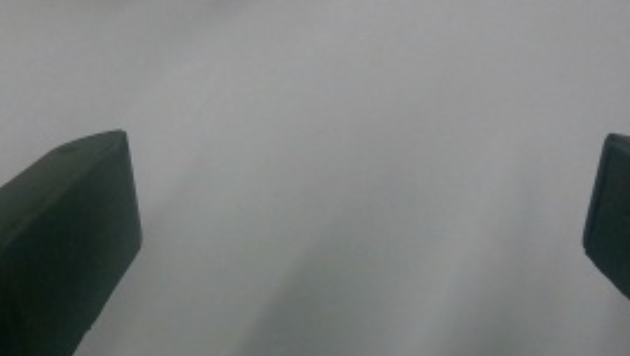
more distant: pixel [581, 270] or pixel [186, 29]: pixel [186, 29]
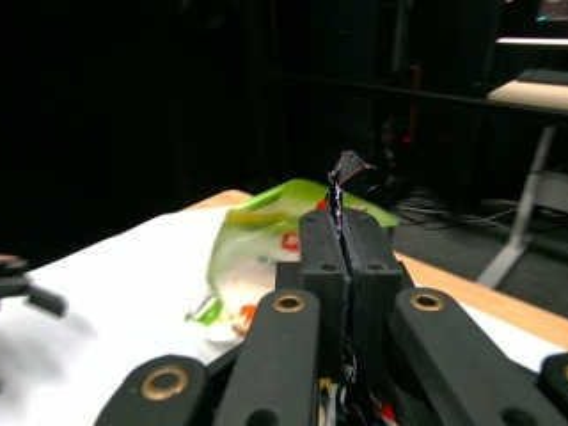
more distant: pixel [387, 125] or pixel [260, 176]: pixel [387, 125]
